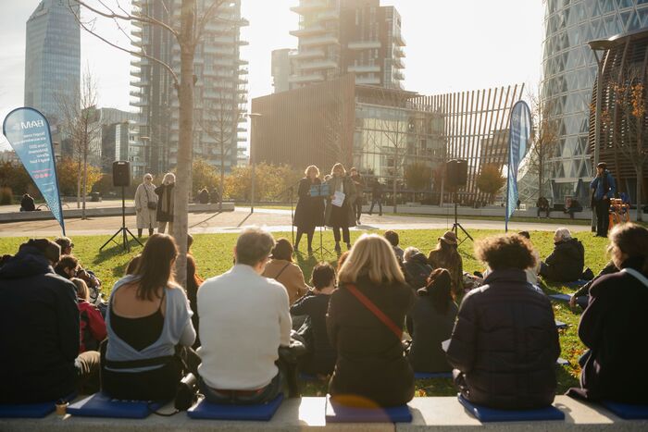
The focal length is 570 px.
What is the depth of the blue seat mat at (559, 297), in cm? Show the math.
Opposite edges: (548, 296), (570, 297)
Physical span ≈ 35.5 cm
Apparent span = sqrt((570 - 548)^2 + (297 - 296)^2) = 22 px
Depth = focal length * physical span / apparent span = 570 * 35.5 / 22 = 919.8 cm
